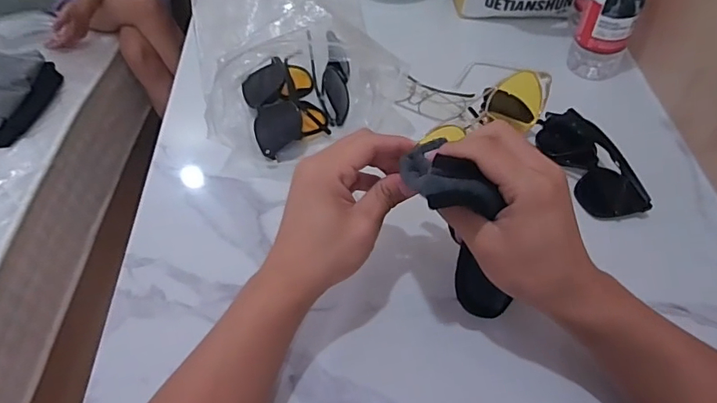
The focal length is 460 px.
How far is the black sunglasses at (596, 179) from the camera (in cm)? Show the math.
Edges: (550, 113), (628, 217)
Physical size ≈ 13.4 cm
Size in pixels = √((628 - 550)² + (217 - 113)²) = 130 px
Distance from the camera = focal length × physical size / size in pixels = 460 × 13.4 / 130 = 47.4 cm
